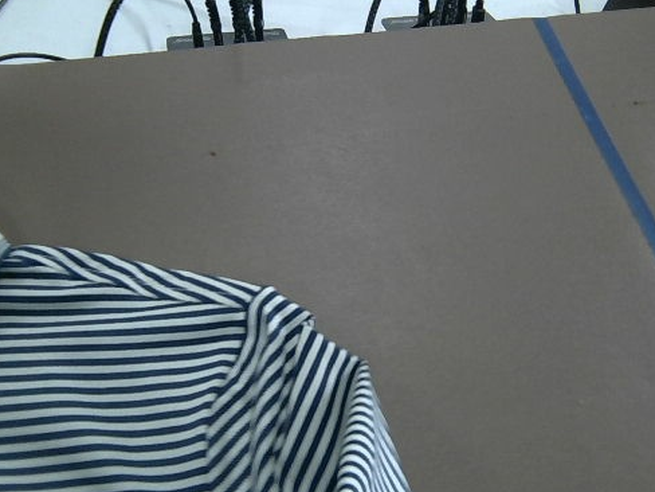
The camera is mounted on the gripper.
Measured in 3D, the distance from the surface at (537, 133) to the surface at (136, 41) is 0.35 meters.
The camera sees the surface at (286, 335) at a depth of 0.28 meters.
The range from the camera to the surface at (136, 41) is 0.53 meters.
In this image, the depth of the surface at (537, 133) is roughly 0.36 meters.
